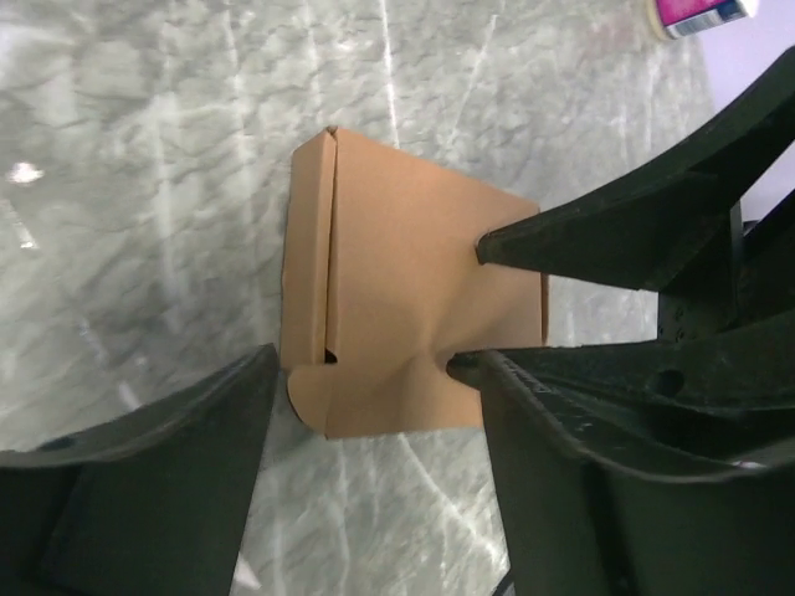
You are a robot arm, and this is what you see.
(1) From the wrist camera view, how far is the sharp brown cardboard paper box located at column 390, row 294 from the fingertips (mm)?
Solution: 34
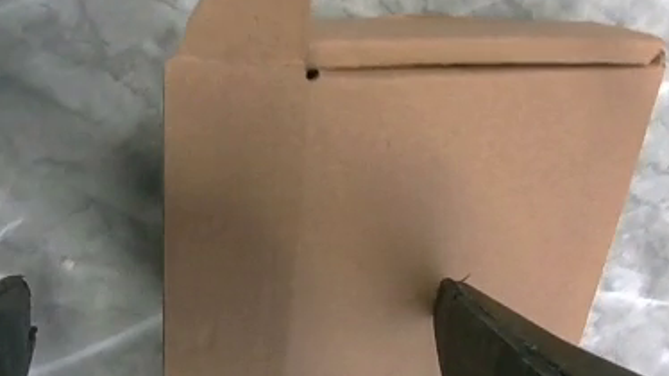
(2) From the wrist camera view, how far is the sharp brown cardboard paper box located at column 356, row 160 from the fingertips (mm)?
Solution: 41
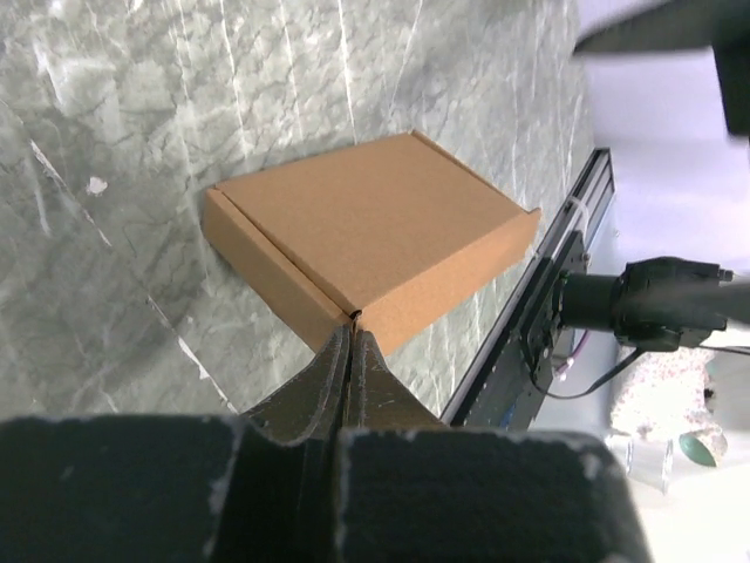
(3) From the wrist camera view, how far is the sharp brown cardboard paper box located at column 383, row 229 from the fingertips (mm)?
Solution: 52
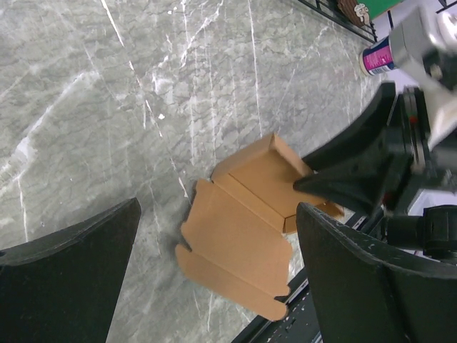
(4) From the wrist camera view, how far is the sharp brown cardboard paper box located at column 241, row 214 from the fingertips (mm)?
Solution: 177
